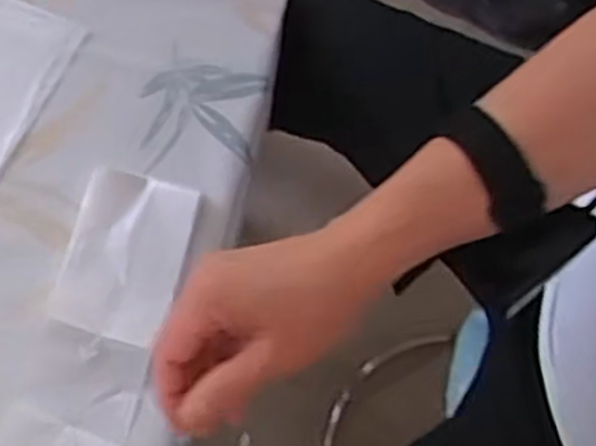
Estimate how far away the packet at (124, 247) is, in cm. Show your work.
Opposite edges: (152, 178), (98, 337)
Actual span ~ 12.1 cm
Span in pixels = sqrt((152 - 98)**2 + (337 - 178)**2) = 168 px
Focal length ~ 850 px
Depth = focal length * actual span / span in pixels = 850 * 12.1 / 168 = 61.2 cm
